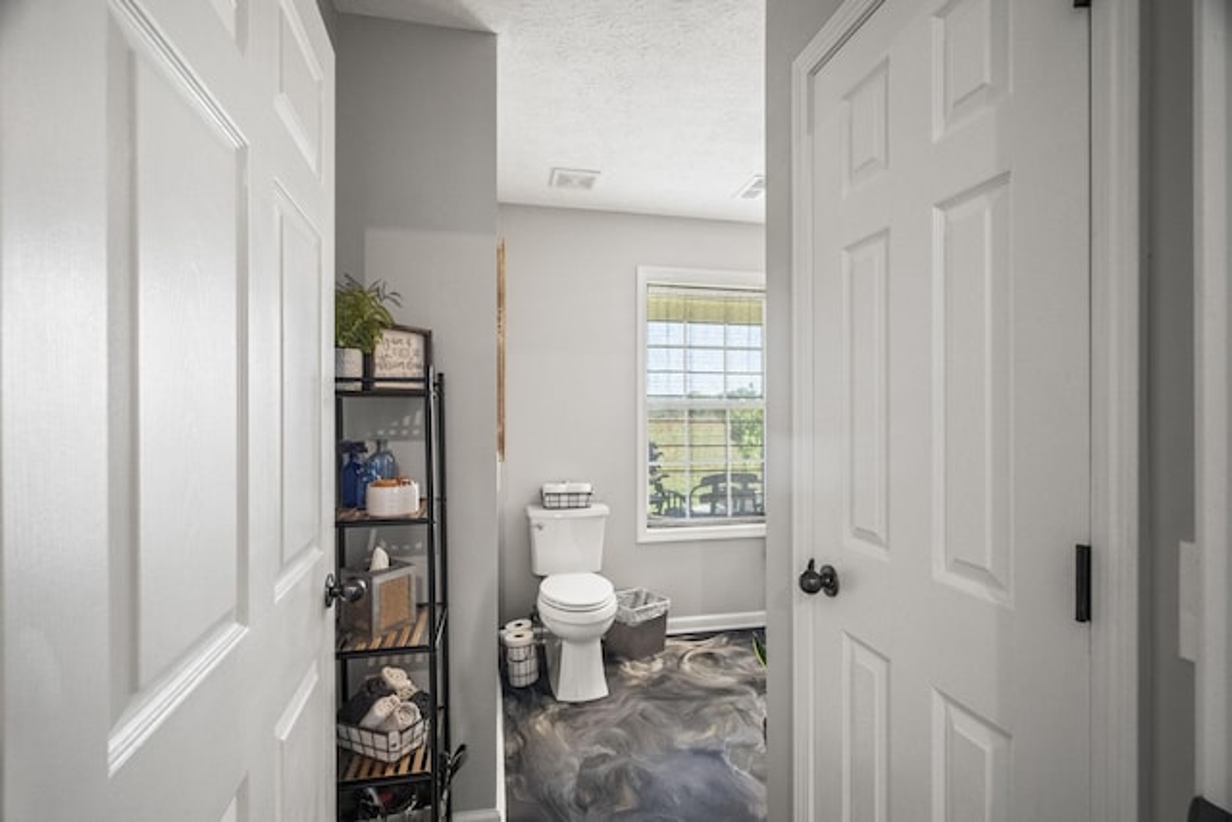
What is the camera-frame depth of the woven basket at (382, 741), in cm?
170.7
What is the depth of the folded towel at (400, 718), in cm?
172.1
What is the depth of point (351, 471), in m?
1.807
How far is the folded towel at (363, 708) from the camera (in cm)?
174.0
